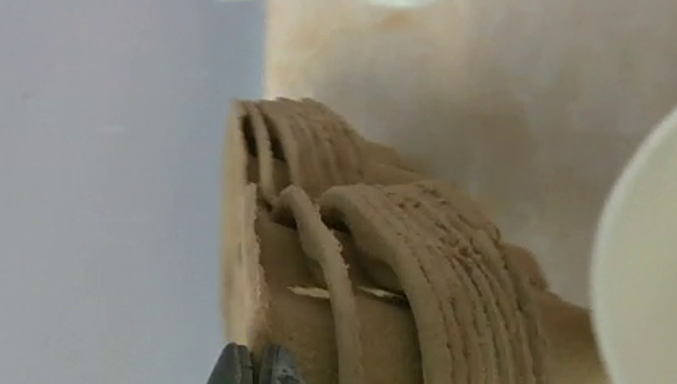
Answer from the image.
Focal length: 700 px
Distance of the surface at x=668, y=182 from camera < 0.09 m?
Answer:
No
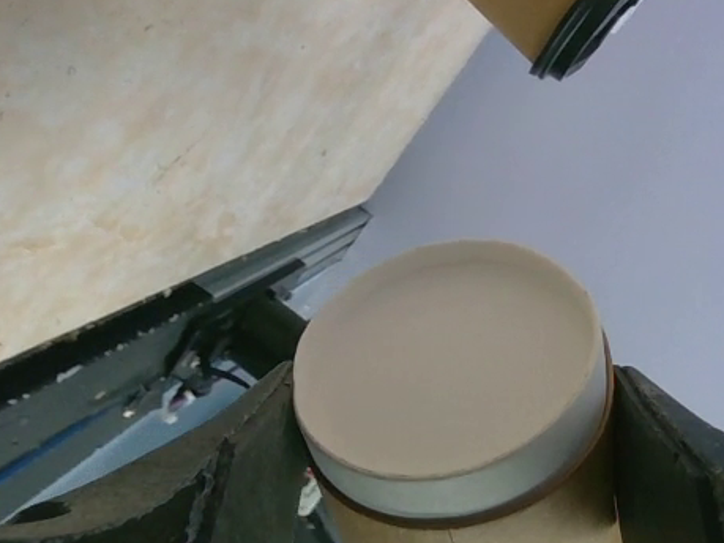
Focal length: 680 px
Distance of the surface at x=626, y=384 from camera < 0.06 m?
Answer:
No
